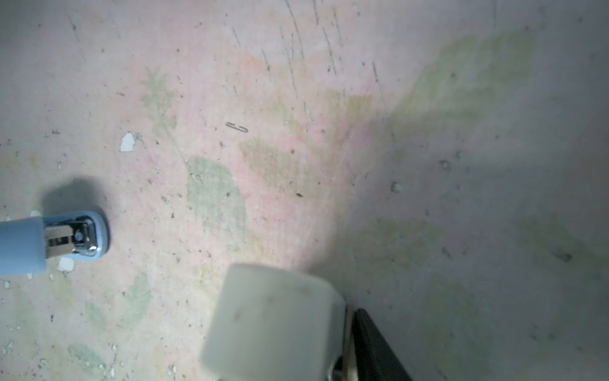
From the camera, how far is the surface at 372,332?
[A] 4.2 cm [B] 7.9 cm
[B]
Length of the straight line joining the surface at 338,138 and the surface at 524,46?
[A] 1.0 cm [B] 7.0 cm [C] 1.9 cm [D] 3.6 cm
[B]
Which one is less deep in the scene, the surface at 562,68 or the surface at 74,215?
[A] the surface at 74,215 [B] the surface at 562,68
[B]
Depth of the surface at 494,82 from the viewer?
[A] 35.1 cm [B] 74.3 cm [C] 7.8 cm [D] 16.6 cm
[C]
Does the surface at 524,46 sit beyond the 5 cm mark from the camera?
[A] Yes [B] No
[A]
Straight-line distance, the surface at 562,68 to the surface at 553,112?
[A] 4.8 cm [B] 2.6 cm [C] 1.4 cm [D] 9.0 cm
[C]
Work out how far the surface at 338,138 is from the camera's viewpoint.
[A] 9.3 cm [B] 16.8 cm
[A]
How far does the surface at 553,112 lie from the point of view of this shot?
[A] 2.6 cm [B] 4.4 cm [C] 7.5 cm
[C]
